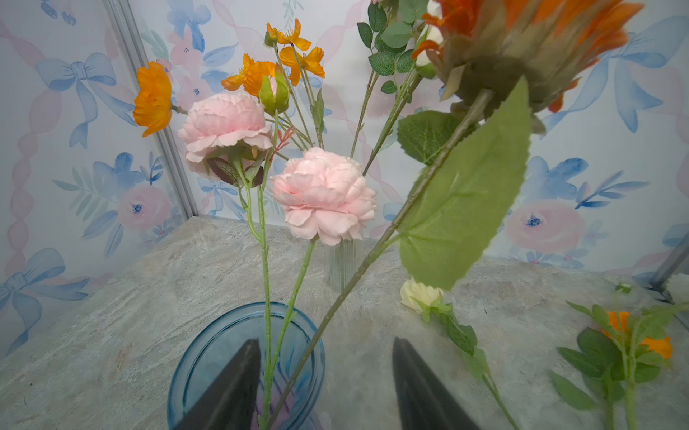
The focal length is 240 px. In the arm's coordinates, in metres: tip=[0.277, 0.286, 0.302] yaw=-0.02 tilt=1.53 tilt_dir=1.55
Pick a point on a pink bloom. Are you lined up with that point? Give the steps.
Pink bloom: pixel (326, 199)
Where the gripper would land if lowered straight down: below the image
Gap right in the image: about 0.003 m
Gap up in the image: about 0.077 m
Image right, in the arm's axes = (cos(yaw), sin(yaw)) = (cos(-0.02), sin(-0.02)) = (1.000, -0.020)
Image up, in the arm's axes = (-sin(yaw), cos(yaw)) = (0.020, 1.000)
Move = gap right * image right + gap up * image up = 0.003 * (1.000, -0.020) + 0.077 * (0.020, 1.000) = (0.005, 0.077) m
Target = tip + move = (0.277, 0.286) + (0.005, 0.077) = (0.282, 0.363) m
Distance to move = sqrt(0.005^2 + 0.077^2) = 0.077 m
Lined up (within 0.02 m)? 0.077 >= 0.02, so no
